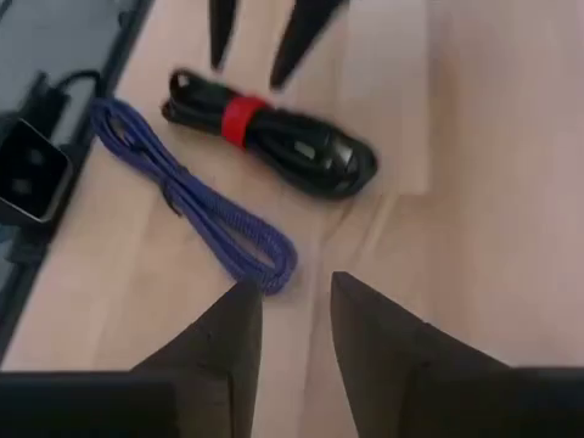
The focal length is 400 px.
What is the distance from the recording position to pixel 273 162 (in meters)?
0.191

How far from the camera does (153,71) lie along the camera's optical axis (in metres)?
0.256

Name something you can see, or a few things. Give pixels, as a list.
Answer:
- purple cable (195, 200)

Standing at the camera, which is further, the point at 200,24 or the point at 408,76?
the point at 200,24

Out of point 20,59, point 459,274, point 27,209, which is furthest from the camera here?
point 20,59

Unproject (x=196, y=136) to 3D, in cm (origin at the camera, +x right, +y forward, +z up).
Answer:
(-5.5, 22.4, 4.7)

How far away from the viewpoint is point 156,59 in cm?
26.1

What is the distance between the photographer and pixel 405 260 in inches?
6.76

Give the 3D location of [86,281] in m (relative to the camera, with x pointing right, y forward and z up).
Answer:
(-0.106, 0.195, -0.032)

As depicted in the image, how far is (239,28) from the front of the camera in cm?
25.9

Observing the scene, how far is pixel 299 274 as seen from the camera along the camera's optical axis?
17.7 centimetres

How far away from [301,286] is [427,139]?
0.309 feet

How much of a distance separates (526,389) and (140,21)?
1.057ft

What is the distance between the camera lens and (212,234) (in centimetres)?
19.0

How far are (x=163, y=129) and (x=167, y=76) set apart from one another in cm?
4.5

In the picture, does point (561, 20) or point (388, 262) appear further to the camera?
point (561, 20)

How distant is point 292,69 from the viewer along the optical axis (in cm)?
17.3

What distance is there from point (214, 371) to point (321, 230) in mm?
132
